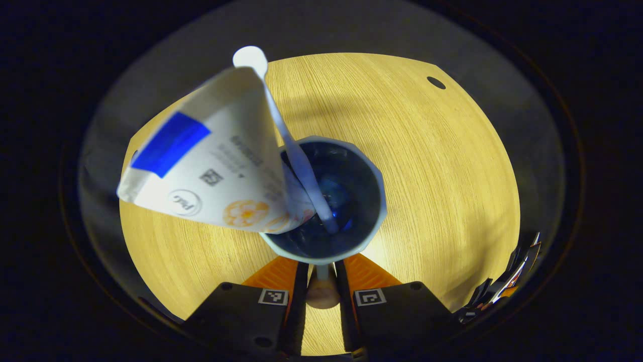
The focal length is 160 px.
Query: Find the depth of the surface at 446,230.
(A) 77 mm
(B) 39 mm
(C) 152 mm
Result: C
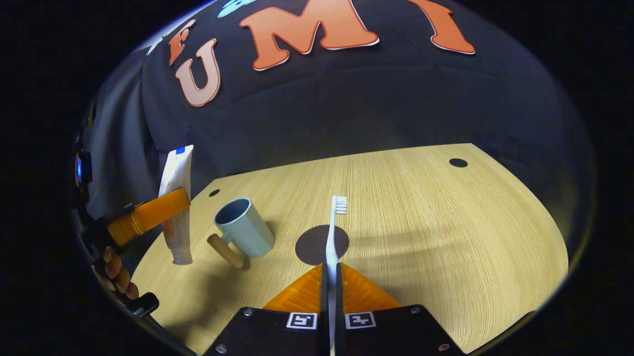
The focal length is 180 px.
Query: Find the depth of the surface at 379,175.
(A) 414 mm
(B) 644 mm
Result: A
